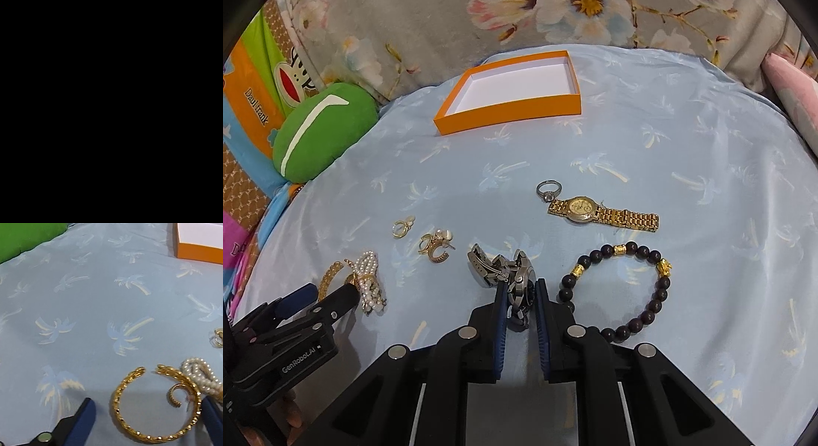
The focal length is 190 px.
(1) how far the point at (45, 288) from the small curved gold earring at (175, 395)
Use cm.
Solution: 22.3 cm.
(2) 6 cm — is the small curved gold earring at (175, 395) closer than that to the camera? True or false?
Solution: False.
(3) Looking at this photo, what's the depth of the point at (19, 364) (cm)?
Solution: 16.1 cm.
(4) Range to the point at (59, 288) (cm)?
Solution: 24.7 cm.
